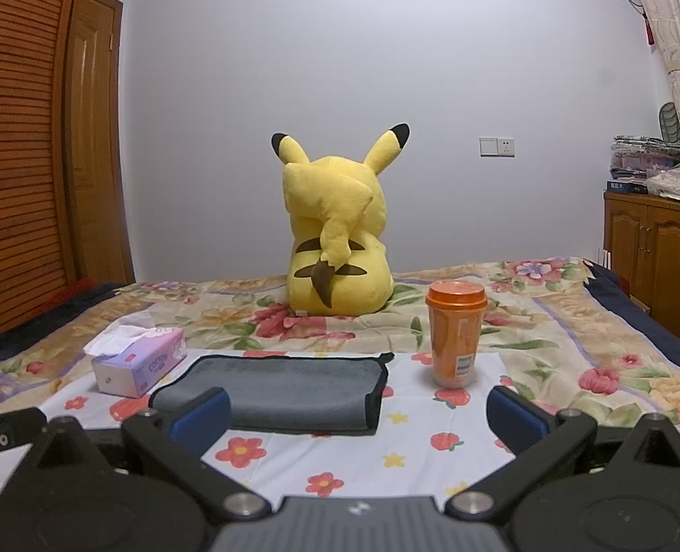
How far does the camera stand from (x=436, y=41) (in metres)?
1.57

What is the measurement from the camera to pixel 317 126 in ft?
5.72

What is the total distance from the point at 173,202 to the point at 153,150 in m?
0.32

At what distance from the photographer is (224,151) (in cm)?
182.0

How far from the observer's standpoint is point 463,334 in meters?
0.47

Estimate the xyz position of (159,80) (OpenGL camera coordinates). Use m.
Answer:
(-0.984, 1.068, -1.760)

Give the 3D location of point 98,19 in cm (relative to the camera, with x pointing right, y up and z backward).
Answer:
(-134.5, 143.1, -147.6)

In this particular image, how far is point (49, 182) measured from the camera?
86.3 cm

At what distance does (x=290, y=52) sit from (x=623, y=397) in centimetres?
188.1

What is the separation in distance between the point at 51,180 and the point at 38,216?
0.383ft

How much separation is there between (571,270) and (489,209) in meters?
0.84

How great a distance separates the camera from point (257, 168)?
1.82 metres

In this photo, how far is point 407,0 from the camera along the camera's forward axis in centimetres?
153.2

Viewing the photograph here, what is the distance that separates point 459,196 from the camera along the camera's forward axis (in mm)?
1739

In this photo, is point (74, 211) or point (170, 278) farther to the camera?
point (170, 278)

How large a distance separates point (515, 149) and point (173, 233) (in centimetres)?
178.9

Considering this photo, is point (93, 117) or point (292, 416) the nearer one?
point (292, 416)

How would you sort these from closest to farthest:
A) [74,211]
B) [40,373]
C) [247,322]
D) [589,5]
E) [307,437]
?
[307,437] < [40,373] < [247,322] < [74,211] < [589,5]

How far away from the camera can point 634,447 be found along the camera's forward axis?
0.194ft

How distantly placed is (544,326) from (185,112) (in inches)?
74.46

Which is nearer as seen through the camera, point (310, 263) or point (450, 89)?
point (310, 263)

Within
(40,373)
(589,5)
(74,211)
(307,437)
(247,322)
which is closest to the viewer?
(307,437)

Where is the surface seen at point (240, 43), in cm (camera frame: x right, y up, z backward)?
(-51.3, 118.1, -167.3)
